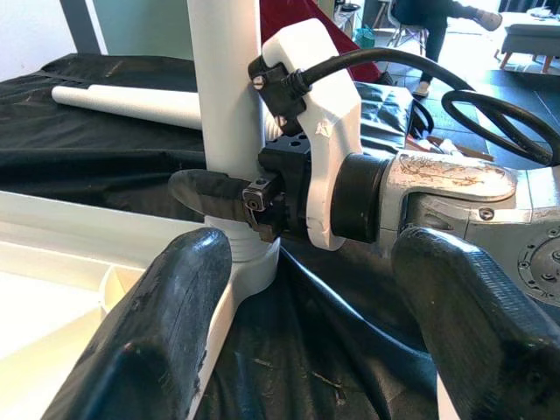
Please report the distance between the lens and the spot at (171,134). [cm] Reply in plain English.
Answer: The spot at (171,134) appears at a camera distance of 43.1 centimeters.
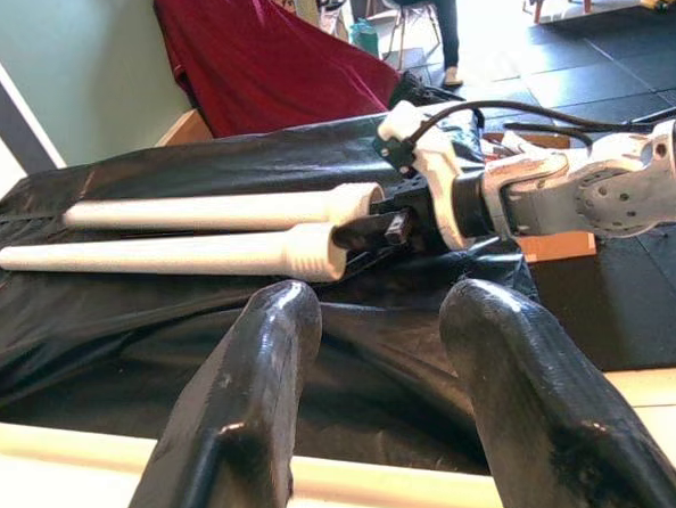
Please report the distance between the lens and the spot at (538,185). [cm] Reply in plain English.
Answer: The spot at (538,185) appears at a camera distance of 30.2 centimeters.
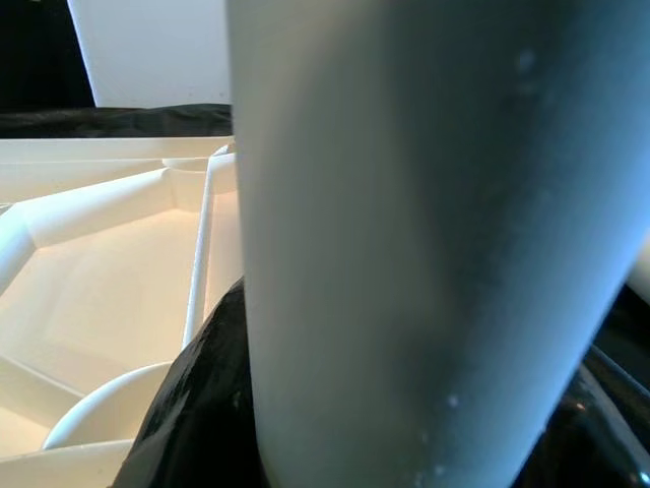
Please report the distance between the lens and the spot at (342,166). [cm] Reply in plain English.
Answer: The spot at (342,166) appears at a camera distance of 4.5 centimeters.
